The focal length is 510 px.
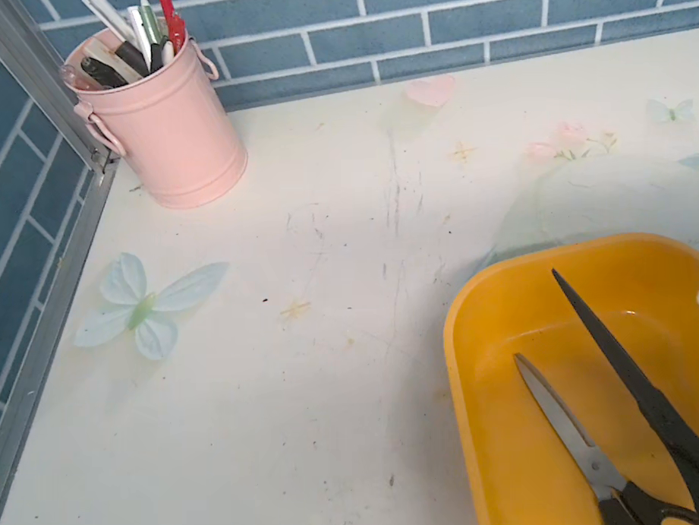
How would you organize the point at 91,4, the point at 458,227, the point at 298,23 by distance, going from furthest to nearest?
the point at 298,23 > the point at 91,4 > the point at 458,227

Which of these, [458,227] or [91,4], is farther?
[91,4]

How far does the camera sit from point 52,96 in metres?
0.581

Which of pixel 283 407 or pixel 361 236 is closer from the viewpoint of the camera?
pixel 283 407

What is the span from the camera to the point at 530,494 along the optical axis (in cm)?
27.8

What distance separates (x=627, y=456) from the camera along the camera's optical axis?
27.2 centimetres

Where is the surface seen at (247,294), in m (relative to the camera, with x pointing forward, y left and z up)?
(0.427, 0.075, -0.024)

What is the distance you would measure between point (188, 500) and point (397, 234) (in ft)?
0.724

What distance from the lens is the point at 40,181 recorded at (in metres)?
0.569

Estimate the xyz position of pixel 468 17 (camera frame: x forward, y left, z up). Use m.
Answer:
(0.513, -0.125, 0.237)

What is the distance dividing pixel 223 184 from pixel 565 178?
0.308 meters

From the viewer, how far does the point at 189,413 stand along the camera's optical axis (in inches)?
14.97

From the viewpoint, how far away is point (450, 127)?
47.8 cm

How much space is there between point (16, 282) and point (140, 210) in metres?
0.118

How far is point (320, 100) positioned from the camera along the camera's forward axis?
1.803ft

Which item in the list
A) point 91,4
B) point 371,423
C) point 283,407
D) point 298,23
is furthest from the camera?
point 298,23

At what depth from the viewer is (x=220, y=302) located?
429mm

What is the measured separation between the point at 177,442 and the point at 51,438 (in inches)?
3.75

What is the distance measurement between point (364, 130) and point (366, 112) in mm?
26

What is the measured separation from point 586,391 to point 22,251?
1.653ft

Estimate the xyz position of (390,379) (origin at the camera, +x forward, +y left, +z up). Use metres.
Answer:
(0.347, -0.030, -0.074)

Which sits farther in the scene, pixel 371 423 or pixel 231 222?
pixel 231 222

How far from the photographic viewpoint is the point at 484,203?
413mm
